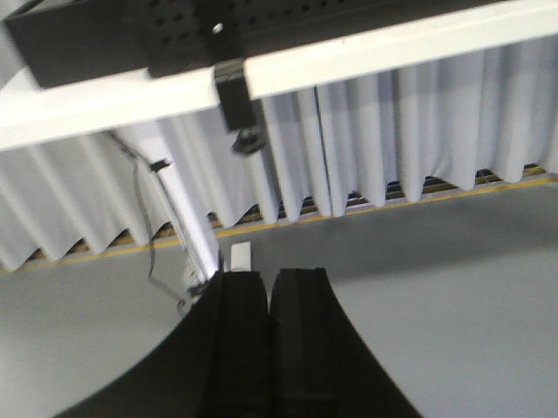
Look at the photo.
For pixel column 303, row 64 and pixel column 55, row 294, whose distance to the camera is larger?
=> That would be pixel column 55, row 294.
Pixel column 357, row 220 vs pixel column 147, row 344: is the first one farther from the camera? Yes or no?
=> Yes
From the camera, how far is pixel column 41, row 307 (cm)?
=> It's roughly 140 centimeters from the lens.
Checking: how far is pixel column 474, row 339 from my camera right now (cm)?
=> Pixel column 474, row 339 sits about 104 centimeters away.
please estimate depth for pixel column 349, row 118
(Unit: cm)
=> 127 centimeters or so.
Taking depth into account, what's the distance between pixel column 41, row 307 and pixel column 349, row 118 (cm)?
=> Approximately 115 centimeters.
